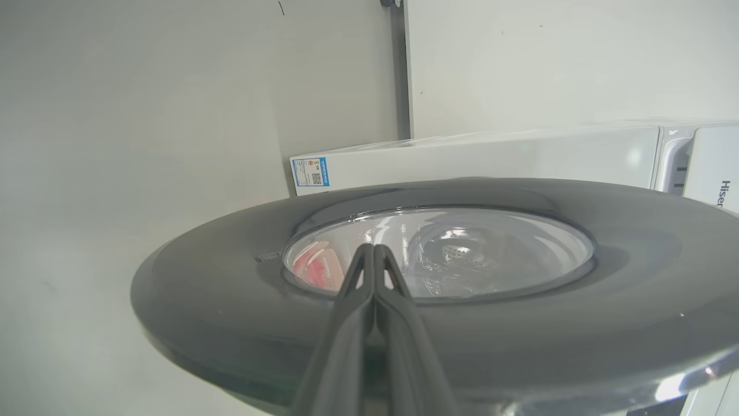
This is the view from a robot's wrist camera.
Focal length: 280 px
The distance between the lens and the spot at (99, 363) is 42.5 cm.
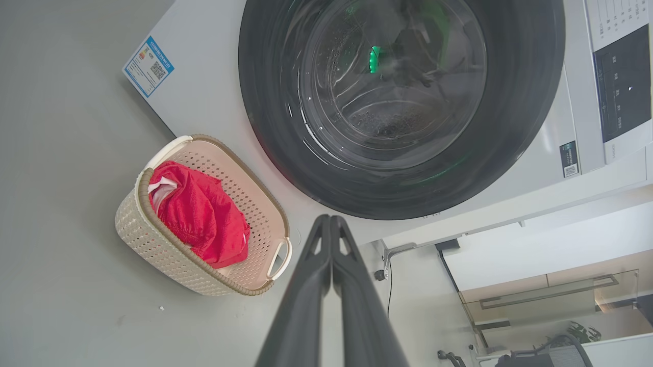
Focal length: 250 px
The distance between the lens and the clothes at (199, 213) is 42.8 cm.
